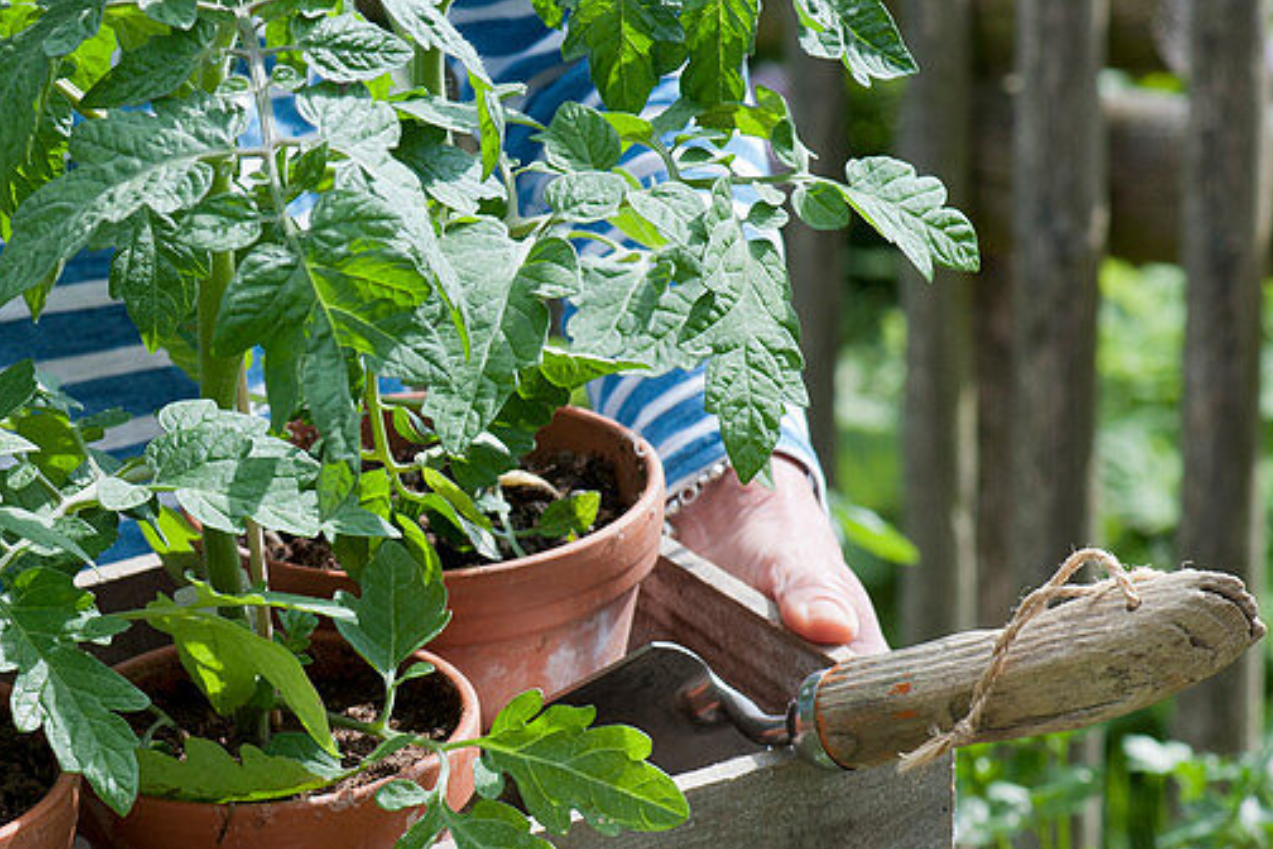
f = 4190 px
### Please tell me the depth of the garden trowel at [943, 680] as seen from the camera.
About 1.368 m from the camera.

